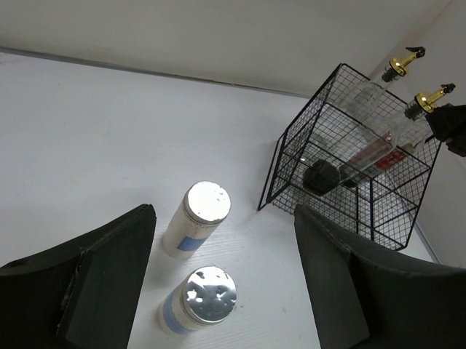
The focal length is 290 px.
Input: What lateral correction lines the TCP up with the silver-lidded jar near (204, 207)?
A. 0.030 metres left
B. 0.030 metres right
Output: A.
Input: Give the along-axis distance from the fingertip plane to the silver-lidded jar near (204, 207).
A. 0.229 metres
B. 0.108 metres
Output: B.
